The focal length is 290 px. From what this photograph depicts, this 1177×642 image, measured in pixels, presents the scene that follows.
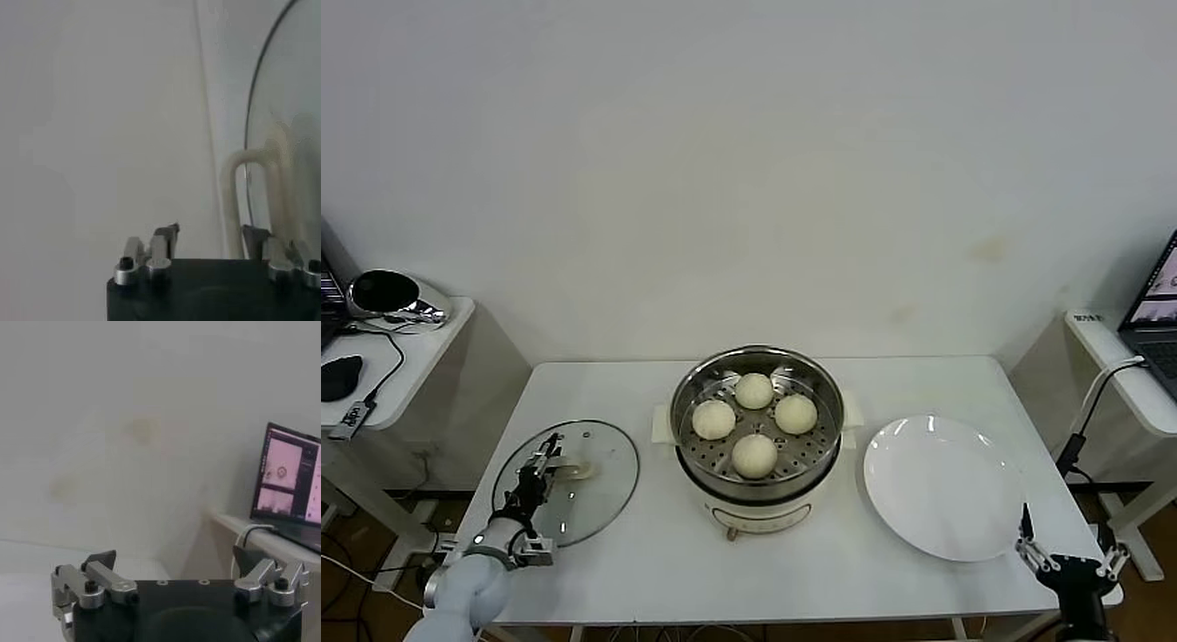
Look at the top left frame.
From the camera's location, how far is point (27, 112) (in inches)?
21.02

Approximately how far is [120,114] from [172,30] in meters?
0.189

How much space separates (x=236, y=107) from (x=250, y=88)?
0.056 m

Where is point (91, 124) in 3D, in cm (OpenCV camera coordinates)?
(-12.1, -6.5, 53.6)

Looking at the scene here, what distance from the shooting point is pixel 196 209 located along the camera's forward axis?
53.6 centimetres

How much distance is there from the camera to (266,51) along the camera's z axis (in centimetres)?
24.8

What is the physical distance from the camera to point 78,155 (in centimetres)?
53.3

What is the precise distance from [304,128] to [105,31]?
43.7cm

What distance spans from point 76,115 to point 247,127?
1.074 feet

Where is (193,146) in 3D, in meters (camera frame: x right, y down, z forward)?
(0.064, -0.025, 0.538)

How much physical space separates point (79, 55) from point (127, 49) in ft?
0.285

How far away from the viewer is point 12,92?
21.04 inches

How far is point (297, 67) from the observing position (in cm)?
20.3

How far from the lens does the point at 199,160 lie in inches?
21.14

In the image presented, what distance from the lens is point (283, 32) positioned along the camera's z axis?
8.47 inches

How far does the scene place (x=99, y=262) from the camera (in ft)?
1.733

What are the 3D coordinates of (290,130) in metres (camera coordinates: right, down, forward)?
(0.116, -0.027, 0.242)

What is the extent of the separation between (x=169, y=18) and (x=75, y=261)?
18.72 inches
